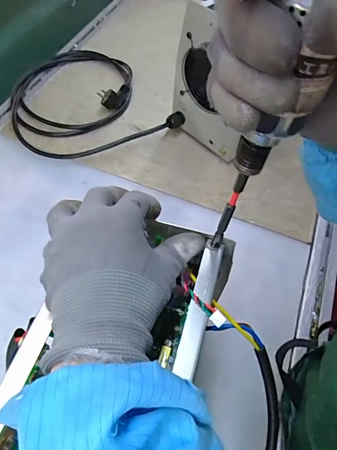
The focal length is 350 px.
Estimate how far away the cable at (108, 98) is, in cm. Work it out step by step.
Opposite edges: (38, 154), (178, 111)
Actual span ≈ 30.6 cm
Apparent span = √((178 - 38)² + (154 - 111)²) = 146 px
Distance = focal length × actual span / apparent span = 350 × 30.6 / 146 = 73.4 cm
